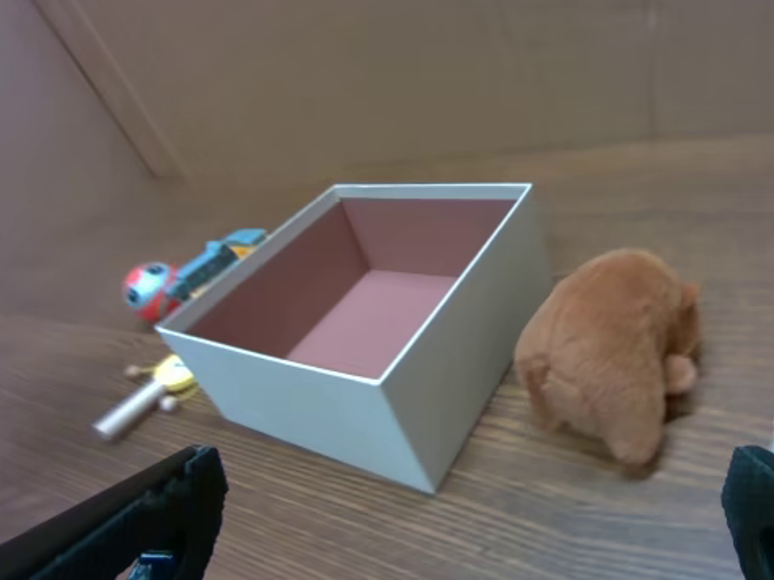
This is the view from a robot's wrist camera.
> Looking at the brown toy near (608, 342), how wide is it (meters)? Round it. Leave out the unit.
0.09
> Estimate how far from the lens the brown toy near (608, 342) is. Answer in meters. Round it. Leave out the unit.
0.26
